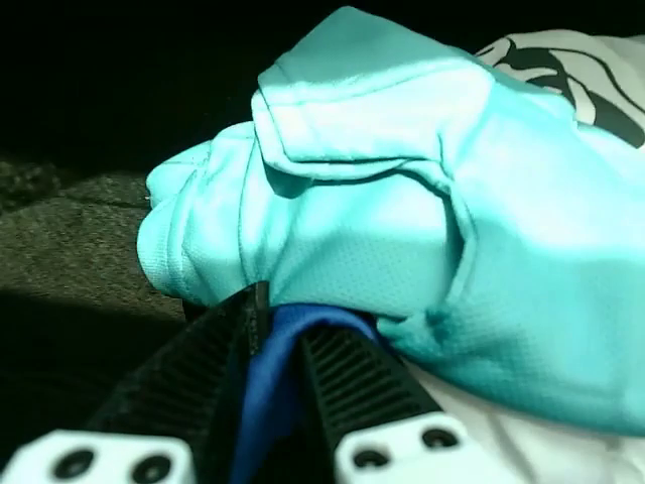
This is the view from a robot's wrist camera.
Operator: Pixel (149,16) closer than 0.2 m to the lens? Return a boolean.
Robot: False
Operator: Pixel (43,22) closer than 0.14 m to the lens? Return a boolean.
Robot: False
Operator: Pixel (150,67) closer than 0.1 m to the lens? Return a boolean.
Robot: False
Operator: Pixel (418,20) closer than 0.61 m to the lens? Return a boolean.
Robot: True
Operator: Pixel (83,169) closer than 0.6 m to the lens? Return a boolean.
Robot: True
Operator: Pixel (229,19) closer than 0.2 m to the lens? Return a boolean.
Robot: False
